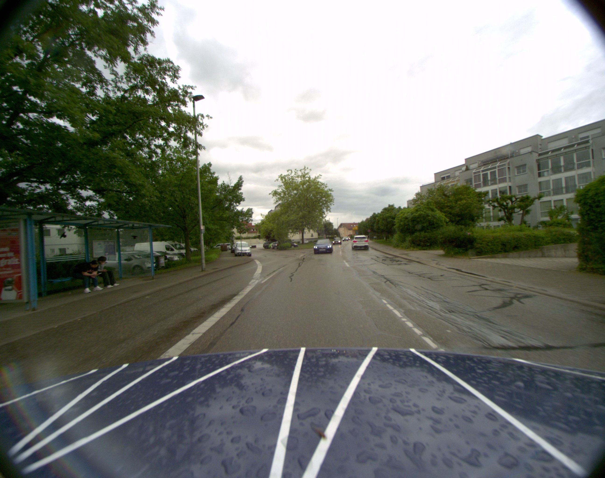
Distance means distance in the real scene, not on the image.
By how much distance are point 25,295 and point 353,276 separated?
959cm

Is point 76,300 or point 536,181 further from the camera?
point 536,181

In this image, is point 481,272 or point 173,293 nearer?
point 173,293

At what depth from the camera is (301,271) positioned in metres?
10.9

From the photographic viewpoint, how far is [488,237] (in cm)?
1180

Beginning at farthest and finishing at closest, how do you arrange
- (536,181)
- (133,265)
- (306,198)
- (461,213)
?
(306,198)
(536,181)
(461,213)
(133,265)

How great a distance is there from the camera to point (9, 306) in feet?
16.6

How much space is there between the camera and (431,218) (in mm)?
18571

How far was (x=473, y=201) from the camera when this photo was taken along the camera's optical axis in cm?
2411

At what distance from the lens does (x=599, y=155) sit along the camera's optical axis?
25.0 metres

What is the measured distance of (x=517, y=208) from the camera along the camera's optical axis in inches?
977

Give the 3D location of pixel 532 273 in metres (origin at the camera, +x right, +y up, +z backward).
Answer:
(7.97, -1.11, -7.41)

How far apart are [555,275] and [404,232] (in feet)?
47.7

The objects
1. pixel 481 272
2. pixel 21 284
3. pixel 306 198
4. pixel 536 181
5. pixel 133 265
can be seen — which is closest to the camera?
pixel 21 284

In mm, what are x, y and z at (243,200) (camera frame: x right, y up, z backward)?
(-4589, 3116, -16078)

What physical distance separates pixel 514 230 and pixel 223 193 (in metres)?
19.2

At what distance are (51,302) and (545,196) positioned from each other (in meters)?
46.4

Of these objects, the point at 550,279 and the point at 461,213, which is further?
the point at 461,213

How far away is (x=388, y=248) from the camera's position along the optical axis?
23.4 meters

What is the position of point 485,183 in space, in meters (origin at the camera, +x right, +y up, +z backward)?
(32.23, 10.33, -37.67)

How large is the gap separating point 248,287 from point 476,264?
34.2 feet

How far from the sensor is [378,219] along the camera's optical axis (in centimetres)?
3407

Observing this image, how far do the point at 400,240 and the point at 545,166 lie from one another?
2502 centimetres
